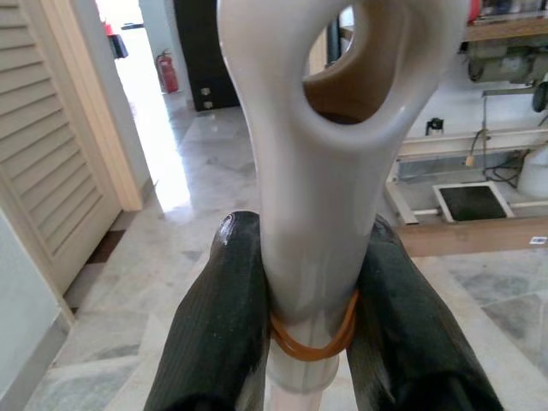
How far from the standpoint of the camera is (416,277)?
0.217 feet

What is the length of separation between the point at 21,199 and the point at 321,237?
134.9 centimetres

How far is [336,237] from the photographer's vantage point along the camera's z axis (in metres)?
0.061

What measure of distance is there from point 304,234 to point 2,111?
4.484 feet

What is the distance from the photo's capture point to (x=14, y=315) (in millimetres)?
913

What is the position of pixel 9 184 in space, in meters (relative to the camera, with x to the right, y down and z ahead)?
(-0.829, -0.061, 1.071)

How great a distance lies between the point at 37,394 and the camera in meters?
0.939

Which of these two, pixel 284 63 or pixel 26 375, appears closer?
pixel 284 63

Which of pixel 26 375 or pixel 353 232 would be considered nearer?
pixel 353 232

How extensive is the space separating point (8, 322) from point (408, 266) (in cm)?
112.8

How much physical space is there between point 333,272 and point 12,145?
4.468 ft

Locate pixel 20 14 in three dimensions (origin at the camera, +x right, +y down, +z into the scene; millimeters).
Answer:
(-878, -647, 1188)

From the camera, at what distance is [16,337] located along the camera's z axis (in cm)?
91.3

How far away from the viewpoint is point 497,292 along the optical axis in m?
1.092

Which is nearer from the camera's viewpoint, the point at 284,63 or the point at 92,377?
the point at 284,63

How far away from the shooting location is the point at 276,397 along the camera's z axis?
110 millimetres

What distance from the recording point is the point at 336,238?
61 mm

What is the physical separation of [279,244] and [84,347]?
4.041ft

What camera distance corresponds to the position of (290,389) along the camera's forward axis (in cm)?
10.1

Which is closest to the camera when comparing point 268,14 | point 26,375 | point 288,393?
point 268,14

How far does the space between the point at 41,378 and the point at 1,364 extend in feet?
0.485

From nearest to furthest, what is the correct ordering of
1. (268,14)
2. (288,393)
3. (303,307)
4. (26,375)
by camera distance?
(268,14) < (303,307) < (288,393) < (26,375)

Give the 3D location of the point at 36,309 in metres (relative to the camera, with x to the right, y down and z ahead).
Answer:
(-0.687, 0.299, 0.985)
